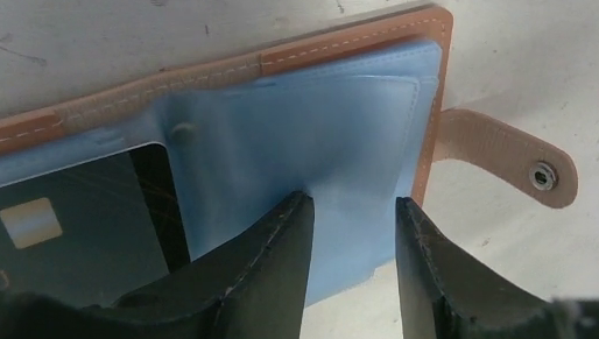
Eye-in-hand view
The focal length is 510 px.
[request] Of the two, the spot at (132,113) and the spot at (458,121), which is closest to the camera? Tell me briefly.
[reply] The spot at (132,113) is nearer the lens.
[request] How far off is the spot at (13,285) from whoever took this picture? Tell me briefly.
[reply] About 11.6cm from the camera.
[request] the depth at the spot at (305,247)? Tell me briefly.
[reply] That's 14.3cm.
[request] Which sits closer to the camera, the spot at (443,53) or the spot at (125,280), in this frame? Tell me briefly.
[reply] The spot at (125,280), I think.
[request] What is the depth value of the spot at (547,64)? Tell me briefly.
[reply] About 18.2cm from the camera.
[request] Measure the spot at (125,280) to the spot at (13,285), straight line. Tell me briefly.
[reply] Around 2.3cm, point to point.
